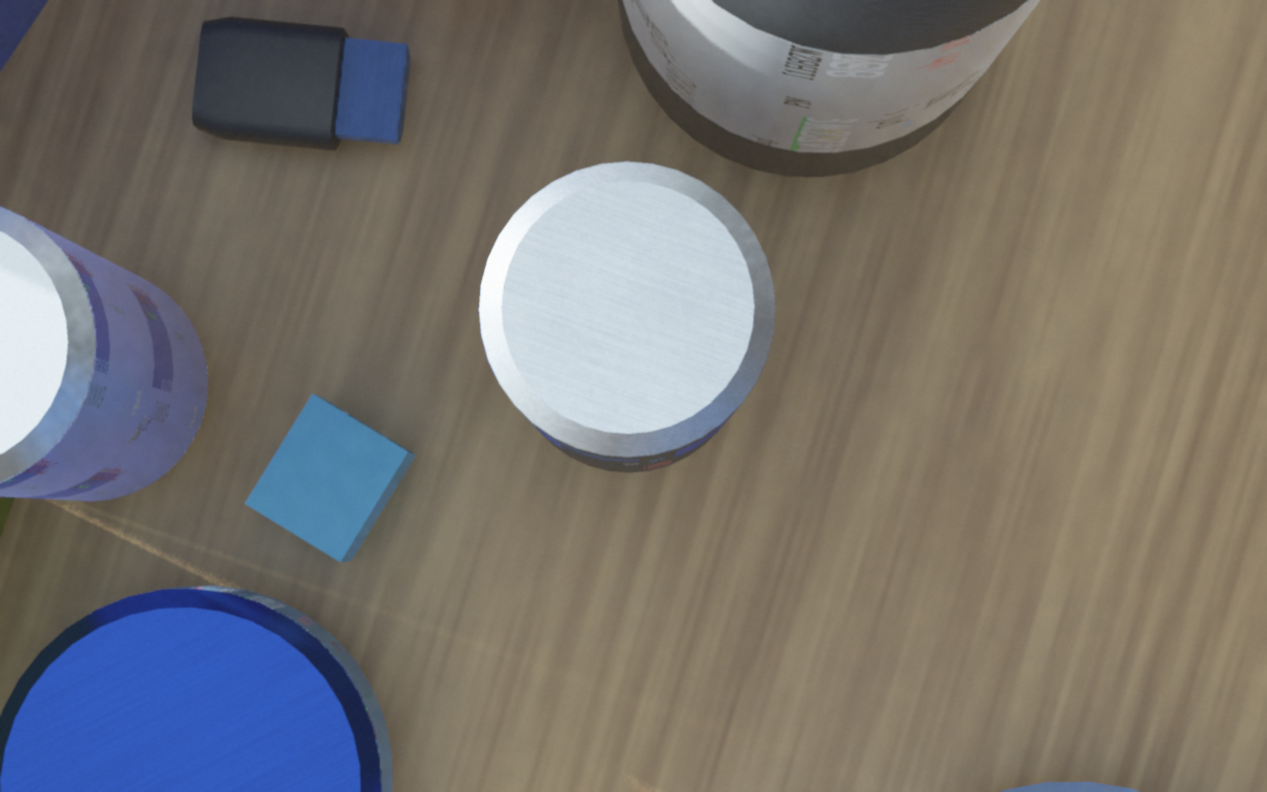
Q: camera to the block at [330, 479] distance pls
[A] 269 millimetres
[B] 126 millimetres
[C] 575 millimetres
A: C
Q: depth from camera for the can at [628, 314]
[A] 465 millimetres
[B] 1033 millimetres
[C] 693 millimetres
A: A
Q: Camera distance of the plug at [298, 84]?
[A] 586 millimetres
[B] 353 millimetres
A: A
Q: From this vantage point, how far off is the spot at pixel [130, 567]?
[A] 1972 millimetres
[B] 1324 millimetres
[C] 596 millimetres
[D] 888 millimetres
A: C
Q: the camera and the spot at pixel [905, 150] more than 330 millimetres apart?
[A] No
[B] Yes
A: B
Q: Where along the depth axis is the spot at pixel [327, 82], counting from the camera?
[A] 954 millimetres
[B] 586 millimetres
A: B
